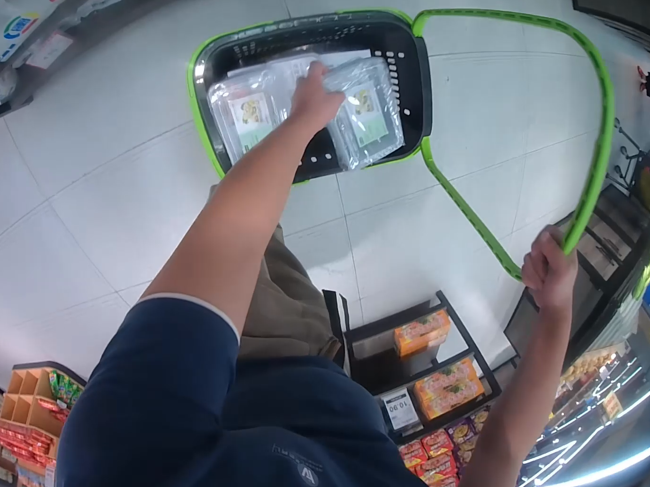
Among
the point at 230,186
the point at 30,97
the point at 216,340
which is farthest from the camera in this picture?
the point at 30,97

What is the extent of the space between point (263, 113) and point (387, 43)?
1.340ft

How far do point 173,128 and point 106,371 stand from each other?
0.956 m

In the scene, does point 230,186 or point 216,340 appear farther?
point 230,186

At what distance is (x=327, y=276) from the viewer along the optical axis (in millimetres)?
1492

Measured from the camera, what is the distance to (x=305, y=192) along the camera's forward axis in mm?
1176

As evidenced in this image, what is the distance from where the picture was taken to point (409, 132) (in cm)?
68.5

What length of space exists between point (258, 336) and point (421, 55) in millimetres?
661

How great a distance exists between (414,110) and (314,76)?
13.28 inches

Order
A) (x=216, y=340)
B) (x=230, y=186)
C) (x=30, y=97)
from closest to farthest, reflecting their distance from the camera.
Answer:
(x=216, y=340), (x=230, y=186), (x=30, y=97)

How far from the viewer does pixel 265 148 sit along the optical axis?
31.7 centimetres

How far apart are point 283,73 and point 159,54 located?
527 millimetres

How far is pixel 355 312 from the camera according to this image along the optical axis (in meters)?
1.758

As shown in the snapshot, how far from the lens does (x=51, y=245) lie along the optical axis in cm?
98.5

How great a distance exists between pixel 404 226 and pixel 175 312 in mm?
1444

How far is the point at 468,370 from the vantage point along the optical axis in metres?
1.481

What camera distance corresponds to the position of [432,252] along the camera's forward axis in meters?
1.759

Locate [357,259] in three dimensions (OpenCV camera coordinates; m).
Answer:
(0.171, 0.084, 1.515)

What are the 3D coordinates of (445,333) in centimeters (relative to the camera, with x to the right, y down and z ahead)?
(84.2, 60.9, 180.5)

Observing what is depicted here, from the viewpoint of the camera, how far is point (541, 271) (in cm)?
30.0

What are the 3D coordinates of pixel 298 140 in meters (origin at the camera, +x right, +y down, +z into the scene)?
(-0.031, -0.132, 0.354)
